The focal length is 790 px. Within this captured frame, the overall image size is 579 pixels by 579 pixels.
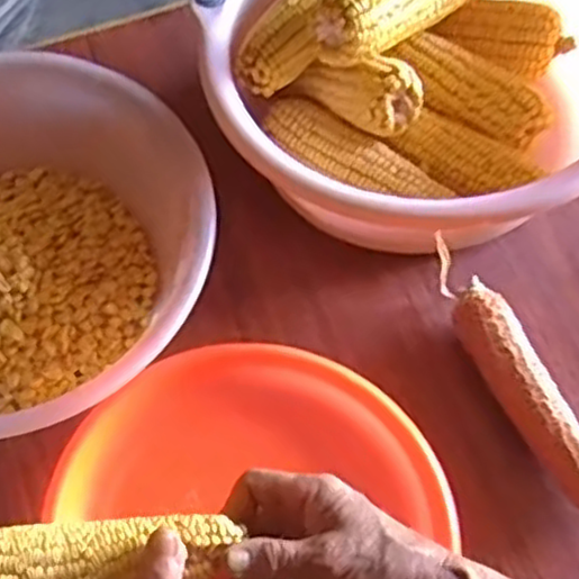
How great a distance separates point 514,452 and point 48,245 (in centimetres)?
33.6

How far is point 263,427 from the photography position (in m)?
0.496

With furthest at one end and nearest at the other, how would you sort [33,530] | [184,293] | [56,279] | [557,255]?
[557,255], [56,279], [184,293], [33,530]

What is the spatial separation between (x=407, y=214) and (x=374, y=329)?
0.092 m

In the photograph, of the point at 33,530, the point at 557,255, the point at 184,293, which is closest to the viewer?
the point at 33,530

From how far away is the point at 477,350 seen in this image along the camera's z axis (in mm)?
523

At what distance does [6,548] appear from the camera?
0.385 metres

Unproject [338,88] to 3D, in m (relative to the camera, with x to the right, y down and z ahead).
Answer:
(0.029, -0.130, 0.566)

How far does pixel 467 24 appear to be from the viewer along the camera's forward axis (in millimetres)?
615

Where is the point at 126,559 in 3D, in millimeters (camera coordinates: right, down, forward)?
(-84, 140, 387)

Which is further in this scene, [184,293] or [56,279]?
[56,279]

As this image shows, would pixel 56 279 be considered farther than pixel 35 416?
Yes

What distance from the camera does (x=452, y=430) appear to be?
51.6 centimetres

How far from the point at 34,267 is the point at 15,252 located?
19mm

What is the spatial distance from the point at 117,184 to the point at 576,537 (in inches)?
15.30

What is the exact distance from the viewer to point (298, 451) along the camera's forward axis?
1.625 feet

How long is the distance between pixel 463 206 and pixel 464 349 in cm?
10.0

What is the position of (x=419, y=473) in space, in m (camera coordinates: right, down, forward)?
(0.078, 0.112, 0.481)

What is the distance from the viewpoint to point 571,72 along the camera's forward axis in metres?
0.634

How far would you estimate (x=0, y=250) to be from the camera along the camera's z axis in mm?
537

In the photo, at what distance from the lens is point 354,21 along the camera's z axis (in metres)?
0.520

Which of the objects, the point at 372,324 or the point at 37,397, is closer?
the point at 37,397
